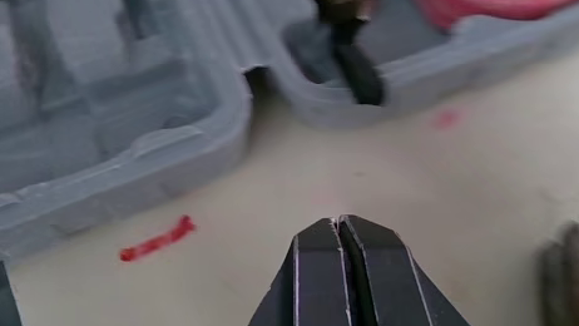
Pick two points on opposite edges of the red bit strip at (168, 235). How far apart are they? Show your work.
Real size ≈ 2.0 cm
Opposite edges: (122, 261), (193, 222)
Apparent size = sqrt((193 - 122)^2 + (261 - 222)^2) = 81 px
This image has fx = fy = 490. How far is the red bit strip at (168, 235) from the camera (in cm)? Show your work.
Distance from the camera = focal length * real size / apparent size = 490 * 2.0 / 81 = 12.1 cm
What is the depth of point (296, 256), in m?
0.075
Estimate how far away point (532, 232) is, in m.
0.131
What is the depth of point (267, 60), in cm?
13.1
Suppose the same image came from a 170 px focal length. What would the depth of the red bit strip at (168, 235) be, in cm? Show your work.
Distance from the camera = focal length * real size / apparent size = 170 * 2.0 / 81 = 4.2 cm
